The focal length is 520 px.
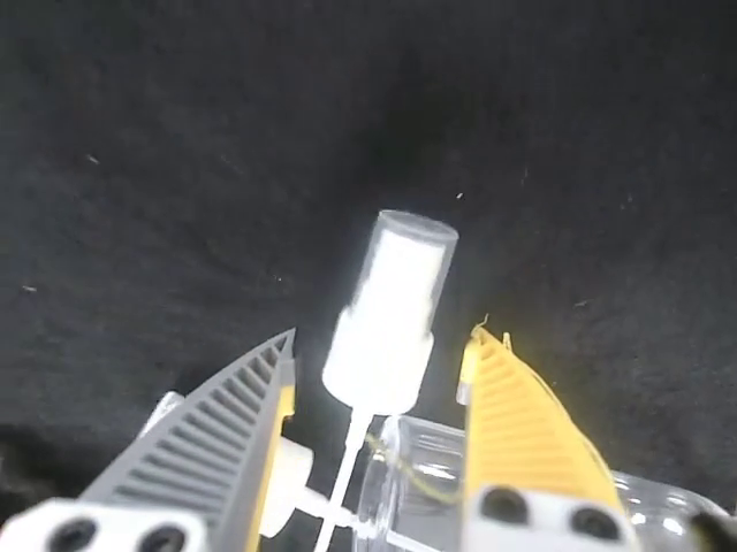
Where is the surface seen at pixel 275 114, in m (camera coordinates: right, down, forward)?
(-0.020, -0.038, 0.129)

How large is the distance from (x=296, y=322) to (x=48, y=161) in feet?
0.248

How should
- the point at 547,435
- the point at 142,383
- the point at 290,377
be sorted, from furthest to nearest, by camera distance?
the point at 142,383
the point at 290,377
the point at 547,435

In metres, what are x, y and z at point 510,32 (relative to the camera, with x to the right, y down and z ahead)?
(0.035, -0.054, 0.120)

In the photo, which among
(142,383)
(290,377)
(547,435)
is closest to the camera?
(547,435)

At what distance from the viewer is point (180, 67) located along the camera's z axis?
12.7 centimetres

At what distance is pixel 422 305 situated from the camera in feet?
0.376

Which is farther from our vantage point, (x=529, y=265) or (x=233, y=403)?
(x=529, y=265)

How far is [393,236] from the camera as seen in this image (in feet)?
0.363

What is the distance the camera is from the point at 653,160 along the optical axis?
126mm

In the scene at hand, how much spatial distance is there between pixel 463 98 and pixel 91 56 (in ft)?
0.292

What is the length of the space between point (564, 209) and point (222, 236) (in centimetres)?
8.8

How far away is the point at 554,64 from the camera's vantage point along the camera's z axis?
0.397 ft

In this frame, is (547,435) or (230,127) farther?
(230,127)

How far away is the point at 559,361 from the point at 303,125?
0.307ft

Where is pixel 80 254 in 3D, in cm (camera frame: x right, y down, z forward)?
(-7.4, -0.4, 14.2)

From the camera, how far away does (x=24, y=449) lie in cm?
16.5

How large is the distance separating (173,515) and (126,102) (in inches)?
3.86

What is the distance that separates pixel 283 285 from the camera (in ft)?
0.469

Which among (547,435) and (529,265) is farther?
(529,265)

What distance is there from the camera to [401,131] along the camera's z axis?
12.9cm

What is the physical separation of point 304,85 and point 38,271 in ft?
0.292

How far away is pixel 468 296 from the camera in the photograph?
141 mm
